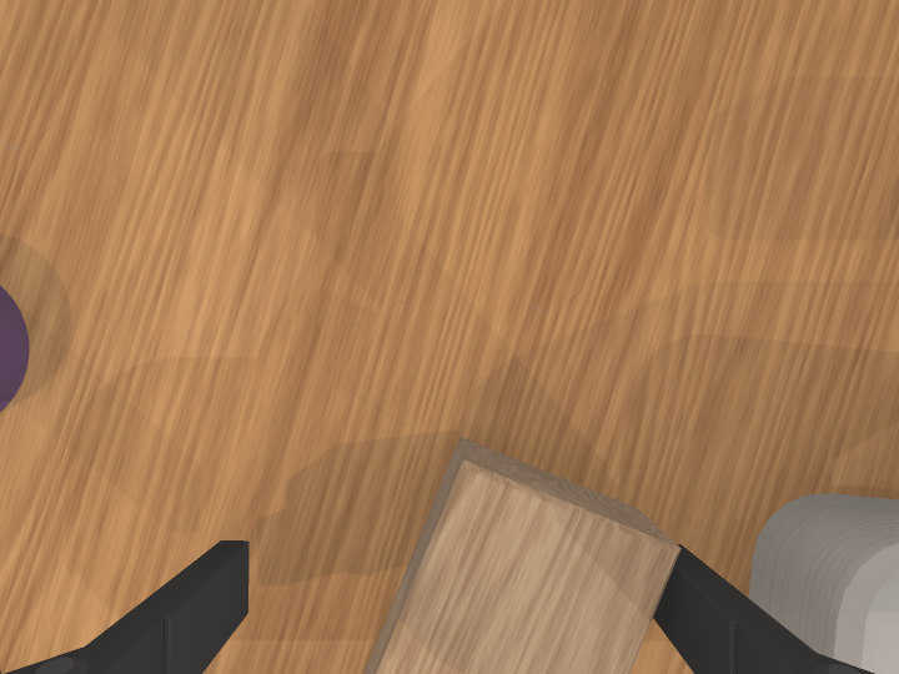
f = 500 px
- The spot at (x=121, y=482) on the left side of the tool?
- yes
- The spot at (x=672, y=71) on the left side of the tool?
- no
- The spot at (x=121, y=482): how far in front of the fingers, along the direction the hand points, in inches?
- About 0.5 in.
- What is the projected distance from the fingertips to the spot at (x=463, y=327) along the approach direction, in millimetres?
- Roughly 11 mm.
